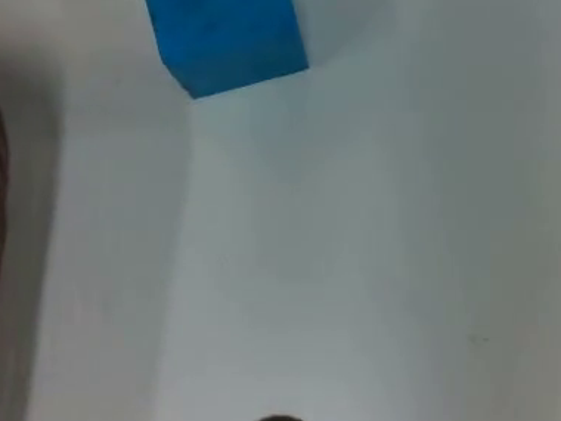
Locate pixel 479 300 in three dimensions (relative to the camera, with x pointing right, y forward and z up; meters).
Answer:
(0.076, 0.338, -0.034)

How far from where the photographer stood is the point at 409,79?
1.161 feet

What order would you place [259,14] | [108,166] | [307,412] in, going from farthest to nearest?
[108,166] > [307,412] > [259,14]

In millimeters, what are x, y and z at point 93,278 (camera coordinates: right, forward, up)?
(-72, 357, -27)

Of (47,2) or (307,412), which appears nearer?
(307,412)

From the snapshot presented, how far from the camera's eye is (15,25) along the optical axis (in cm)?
37.6

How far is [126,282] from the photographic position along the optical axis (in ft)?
1.164

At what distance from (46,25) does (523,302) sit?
8.62 inches

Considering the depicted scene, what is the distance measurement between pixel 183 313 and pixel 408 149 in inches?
4.25

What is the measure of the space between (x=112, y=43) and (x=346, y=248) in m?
0.126

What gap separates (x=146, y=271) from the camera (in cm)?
35.4

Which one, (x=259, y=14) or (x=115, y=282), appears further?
(x=115, y=282)

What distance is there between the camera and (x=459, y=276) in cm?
34.0

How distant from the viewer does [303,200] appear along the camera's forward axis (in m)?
0.352

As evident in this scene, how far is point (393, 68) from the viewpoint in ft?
1.166

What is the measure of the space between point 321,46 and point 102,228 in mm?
112

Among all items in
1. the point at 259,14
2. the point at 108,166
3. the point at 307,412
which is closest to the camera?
the point at 259,14

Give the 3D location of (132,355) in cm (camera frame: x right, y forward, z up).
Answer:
(-5.7, 35.0, -5.6)

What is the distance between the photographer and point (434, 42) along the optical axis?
1.165 ft

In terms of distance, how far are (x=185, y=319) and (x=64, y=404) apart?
55mm

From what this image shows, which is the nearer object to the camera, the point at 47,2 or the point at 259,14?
the point at 259,14

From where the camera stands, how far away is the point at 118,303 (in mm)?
354

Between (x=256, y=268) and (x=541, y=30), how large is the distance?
146 millimetres
